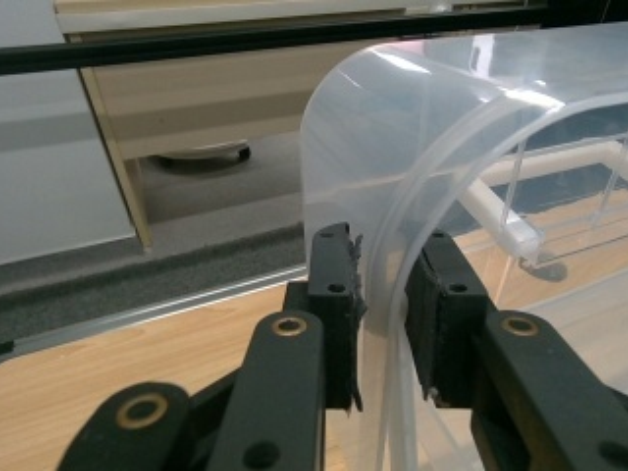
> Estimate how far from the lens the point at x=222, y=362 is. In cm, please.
28.2 cm
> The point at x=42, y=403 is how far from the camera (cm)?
26.2 cm
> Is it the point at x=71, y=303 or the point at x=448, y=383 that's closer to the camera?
the point at x=448, y=383
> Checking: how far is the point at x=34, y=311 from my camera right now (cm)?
125.8 cm
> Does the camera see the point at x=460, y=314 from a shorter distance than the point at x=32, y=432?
yes
